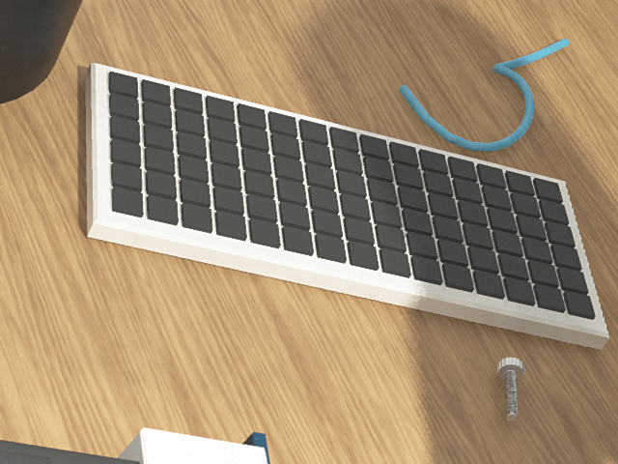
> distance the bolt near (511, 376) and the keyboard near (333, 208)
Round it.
13 cm or so.
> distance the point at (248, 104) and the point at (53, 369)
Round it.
25 cm or so.
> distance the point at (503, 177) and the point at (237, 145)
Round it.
17 cm or so.
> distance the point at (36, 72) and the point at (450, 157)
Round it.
25 cm or so.
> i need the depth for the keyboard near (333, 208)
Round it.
Close to 103 cm.
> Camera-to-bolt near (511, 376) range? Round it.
About 99 cm from the camera.
